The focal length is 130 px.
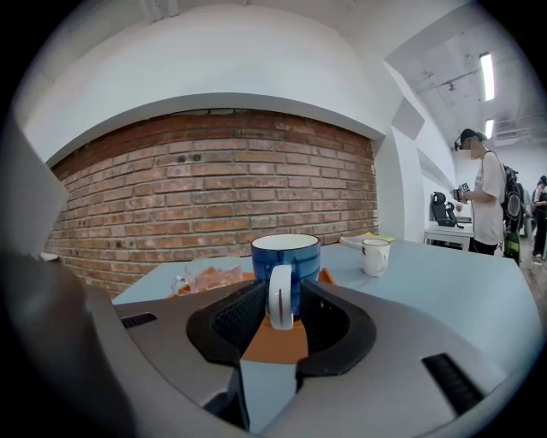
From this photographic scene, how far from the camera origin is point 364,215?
2.348ft

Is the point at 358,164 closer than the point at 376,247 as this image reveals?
No

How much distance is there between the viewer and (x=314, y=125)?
60.0 centimetres

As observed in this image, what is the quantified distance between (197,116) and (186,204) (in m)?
0.41

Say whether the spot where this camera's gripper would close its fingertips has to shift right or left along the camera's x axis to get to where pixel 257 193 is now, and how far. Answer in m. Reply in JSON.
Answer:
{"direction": "left", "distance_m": 0.077}

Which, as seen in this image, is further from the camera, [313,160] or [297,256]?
[313,160]

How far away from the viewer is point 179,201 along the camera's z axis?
0.45m

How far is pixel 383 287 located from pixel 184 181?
746 millimetres

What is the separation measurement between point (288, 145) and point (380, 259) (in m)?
0.58

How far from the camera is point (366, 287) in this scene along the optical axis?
25.5cm

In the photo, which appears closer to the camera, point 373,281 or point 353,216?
point 373,281

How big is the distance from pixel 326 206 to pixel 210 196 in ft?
1.78

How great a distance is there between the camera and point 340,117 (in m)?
0.52

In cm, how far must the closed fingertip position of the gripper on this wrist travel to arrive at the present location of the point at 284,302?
2.5

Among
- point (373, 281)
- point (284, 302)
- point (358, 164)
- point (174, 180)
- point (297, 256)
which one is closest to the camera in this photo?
point (284, 302)

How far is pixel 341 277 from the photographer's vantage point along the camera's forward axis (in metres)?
0.32

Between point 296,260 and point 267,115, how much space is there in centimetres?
69.0

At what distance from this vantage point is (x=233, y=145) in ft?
1.65

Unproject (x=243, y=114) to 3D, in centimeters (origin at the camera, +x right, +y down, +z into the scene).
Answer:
(-16.1, -49.3, 50.1)

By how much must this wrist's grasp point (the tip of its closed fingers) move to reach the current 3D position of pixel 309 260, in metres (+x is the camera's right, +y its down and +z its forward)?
(0.037, -0.015, 0.009)

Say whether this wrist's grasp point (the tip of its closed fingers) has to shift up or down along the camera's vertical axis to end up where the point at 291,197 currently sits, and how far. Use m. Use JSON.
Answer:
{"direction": "up", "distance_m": 0.153}

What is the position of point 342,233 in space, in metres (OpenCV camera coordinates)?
(0.357, 0.082, 0.669)

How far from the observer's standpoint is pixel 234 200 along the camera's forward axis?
1.692ft

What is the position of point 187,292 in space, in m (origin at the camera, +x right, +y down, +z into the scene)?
(-0.130, 0.106, 0.151)

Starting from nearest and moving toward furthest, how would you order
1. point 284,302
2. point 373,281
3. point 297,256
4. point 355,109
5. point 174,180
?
point 284,302, point 297,256, point 373,281, point 174,180, point 355,109

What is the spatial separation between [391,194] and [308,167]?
1.902ft

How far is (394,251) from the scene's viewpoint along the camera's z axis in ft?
1.39
